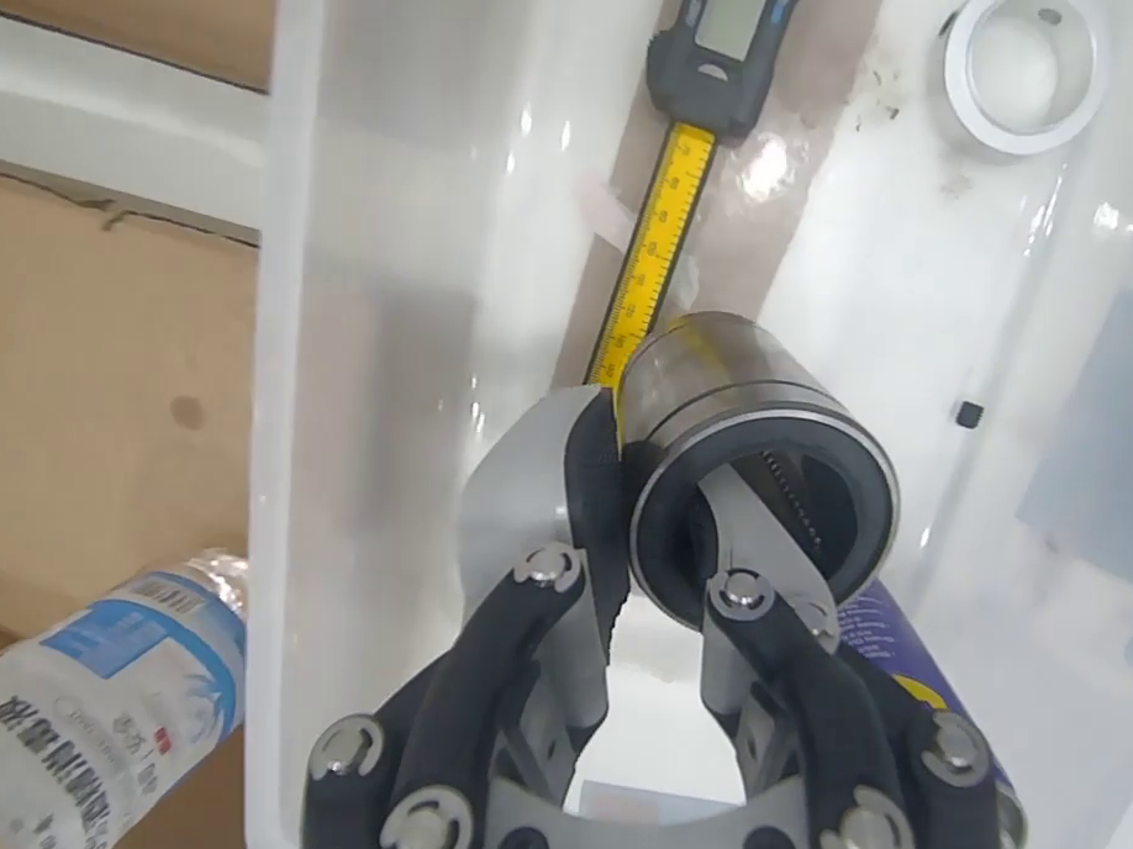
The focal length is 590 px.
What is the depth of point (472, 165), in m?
0.16
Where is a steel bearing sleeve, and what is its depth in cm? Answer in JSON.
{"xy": [758, 438], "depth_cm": 11.7}
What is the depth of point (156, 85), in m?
0.19
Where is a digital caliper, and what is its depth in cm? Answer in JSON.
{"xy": [720, 33], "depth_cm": 15.8}
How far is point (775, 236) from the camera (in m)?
0.19
